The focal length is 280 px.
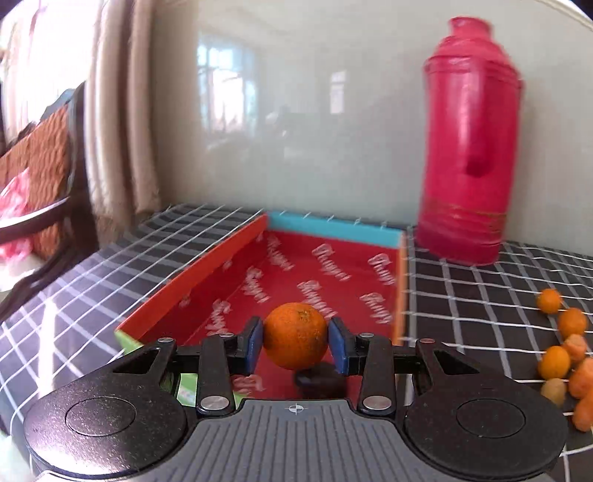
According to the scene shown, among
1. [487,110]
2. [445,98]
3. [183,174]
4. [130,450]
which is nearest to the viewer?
[130,450]

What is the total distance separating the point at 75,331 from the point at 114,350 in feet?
0.222

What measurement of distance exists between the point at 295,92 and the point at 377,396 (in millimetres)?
511

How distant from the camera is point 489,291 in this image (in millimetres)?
271

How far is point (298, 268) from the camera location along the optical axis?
328 millimetres

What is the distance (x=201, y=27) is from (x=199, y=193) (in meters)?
0.401

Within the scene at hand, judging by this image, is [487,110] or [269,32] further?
[269,32]

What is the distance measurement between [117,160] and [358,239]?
52.6cm

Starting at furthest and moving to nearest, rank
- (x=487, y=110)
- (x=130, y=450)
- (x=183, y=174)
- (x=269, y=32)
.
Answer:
(x=183, y=174)
(x=269, y=32)
(x=487, y=110)
(x=130, y=450)

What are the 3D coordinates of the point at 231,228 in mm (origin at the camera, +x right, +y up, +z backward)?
(-106, 46, -449)

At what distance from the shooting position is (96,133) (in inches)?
17.10

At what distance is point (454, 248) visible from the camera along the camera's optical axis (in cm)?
33.2

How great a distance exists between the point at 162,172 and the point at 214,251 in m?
0.490

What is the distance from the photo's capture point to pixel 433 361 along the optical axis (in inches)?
3.01

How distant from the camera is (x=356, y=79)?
0.403 meters

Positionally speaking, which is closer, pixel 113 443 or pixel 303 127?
pixel 113 443

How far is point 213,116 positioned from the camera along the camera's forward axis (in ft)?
1.690

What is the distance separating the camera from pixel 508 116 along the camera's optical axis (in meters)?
0.234

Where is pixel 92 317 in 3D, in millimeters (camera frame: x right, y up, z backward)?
(-219, -67, -233)

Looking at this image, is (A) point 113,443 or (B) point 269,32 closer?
(A) point 113,443

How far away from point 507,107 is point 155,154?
707 mm

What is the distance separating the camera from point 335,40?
37.9 centimetres

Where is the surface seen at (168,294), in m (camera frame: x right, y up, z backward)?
(-0.097, -0.029, -0.194)
